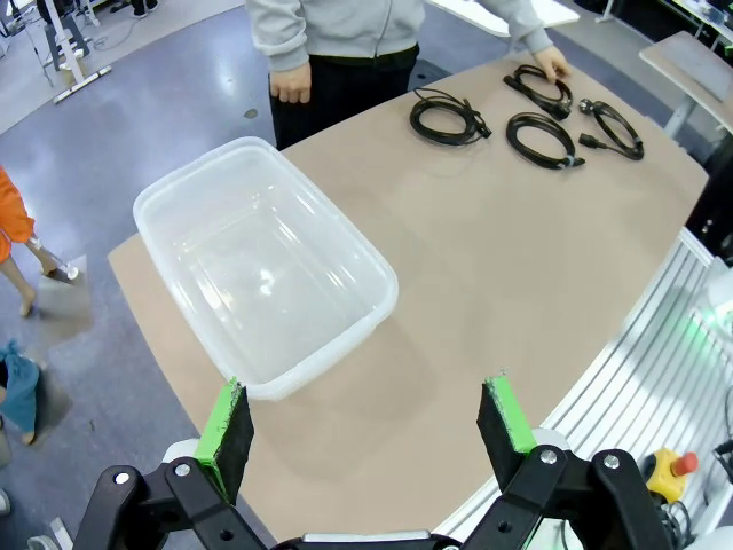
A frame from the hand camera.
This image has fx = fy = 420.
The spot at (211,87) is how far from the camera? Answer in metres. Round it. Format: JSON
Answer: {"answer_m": 2.23}
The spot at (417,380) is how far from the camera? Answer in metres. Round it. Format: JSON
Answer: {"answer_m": 0.51}
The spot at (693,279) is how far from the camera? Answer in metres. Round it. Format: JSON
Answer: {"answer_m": 0.79}
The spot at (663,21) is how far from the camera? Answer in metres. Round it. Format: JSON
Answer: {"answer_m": 2.61}
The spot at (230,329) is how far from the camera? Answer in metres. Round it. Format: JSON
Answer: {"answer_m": 0.52}
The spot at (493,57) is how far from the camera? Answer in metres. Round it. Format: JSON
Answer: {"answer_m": 2.45}
